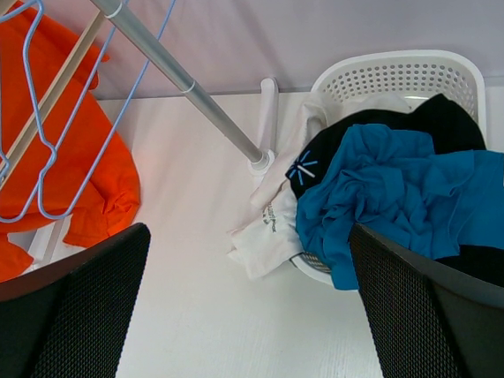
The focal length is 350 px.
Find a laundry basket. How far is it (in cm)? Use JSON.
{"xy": [417, 75], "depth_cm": 53.0}
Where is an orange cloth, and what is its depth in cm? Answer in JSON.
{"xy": [106, 207], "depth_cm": 72.7}
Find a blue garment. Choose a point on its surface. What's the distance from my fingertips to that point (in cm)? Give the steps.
Where the fingertips would meet: pixel (250, 225), depth ≈ 14.9 cm
Blue garment: pixel (432, 201), depth ≈ 40.4 cm
Ahead = object depth - fingertip depth = 40.4 - 14.9 = 25.5 cm
Right of the fingertips ≈ 21.2 cm
Down from the fingertips ≈ 0.2 cm
Total distance = sqrt(ahead^2 + right^2 + down^2) = sqrt(25.5^2 + 21.2^2 + 0.2^2) = 33.2 cm
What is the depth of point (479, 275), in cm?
36.0
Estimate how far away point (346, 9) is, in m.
0.49
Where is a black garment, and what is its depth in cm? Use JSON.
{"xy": [454, 131], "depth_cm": 43.2}
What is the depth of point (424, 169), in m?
0.42
